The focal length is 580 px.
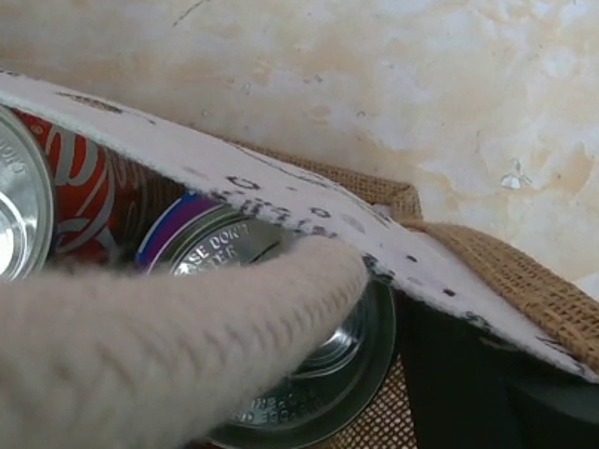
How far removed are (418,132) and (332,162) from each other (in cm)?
3.7

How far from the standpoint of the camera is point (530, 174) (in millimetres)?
240

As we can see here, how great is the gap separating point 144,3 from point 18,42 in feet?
0.168

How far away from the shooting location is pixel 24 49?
22.2 centimetres

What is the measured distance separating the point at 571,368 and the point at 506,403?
0.016 meters

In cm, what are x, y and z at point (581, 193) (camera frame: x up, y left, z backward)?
(1.3, -11.7, -24.2)

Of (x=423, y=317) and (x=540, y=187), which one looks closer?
(x=423, y=317)

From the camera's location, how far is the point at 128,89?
226 millimetres

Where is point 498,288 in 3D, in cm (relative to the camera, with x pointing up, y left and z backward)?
(-1.2, -3.8, -11.2)

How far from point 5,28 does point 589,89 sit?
0.235 metres

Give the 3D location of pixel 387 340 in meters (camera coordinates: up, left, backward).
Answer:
(-0.024, -0.018, -0.121)

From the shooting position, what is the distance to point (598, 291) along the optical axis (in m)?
0.246

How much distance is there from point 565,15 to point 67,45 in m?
0.199

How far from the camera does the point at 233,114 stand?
230mm

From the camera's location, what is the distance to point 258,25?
0.747 ft

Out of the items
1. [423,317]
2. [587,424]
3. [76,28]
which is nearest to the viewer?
[587,424]

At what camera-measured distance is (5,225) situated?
0.404ft

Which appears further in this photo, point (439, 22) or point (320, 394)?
point (439, 22)

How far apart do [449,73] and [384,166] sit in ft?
0.150

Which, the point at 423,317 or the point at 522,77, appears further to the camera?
the point at 522,77

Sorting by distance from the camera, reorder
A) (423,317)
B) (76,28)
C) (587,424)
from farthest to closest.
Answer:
(76,28) > (423,317) > (587,424)

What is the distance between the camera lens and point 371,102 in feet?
0.765

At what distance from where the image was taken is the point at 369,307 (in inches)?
4.80
